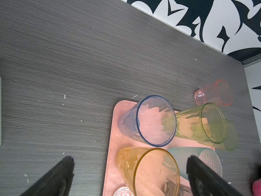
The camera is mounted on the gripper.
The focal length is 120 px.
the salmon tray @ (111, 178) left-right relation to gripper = left
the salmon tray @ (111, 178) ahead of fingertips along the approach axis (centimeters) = 10.9
